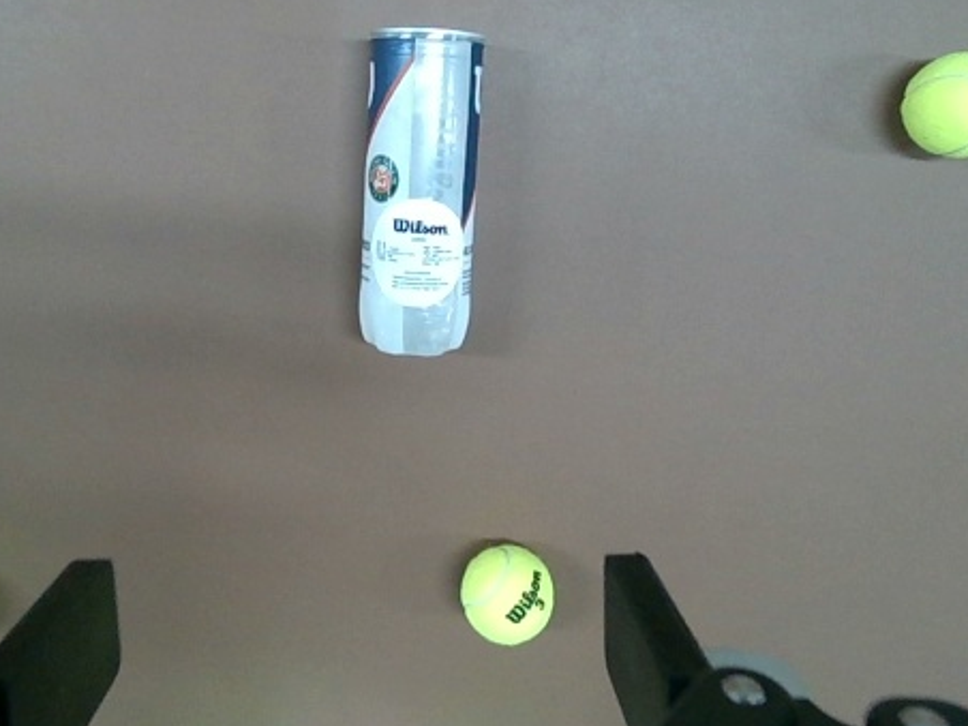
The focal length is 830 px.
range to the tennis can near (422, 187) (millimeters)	521
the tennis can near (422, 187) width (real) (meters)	0.069
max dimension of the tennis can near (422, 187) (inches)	8.1
